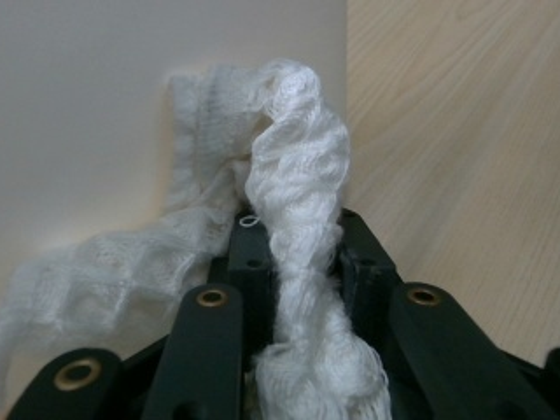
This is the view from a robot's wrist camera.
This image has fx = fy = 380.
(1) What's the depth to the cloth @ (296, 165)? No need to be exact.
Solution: It's about 0.09 meters away.
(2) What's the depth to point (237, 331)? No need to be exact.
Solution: It's about 0.06 meters away.
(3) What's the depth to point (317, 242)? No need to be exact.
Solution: It's about 0.09 meters away.
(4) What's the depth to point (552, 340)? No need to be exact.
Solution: It's about 0.14 meters away.
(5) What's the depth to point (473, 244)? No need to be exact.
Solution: It's about 0.16 meters away.
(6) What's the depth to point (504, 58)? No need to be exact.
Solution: It's about 0.24 meters away.
